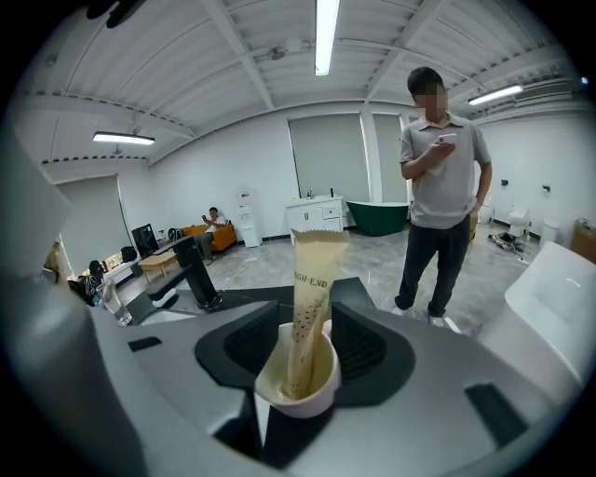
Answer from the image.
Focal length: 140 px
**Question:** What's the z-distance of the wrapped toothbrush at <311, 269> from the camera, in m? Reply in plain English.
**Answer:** Depth: 0.10 m.

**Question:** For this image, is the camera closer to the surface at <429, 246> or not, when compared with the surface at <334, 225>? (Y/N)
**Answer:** Y

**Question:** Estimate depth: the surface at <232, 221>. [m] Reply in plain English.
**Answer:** Depth: 3.07 m.

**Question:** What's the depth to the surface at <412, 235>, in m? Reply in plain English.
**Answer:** I'd estimate 0.70 m.

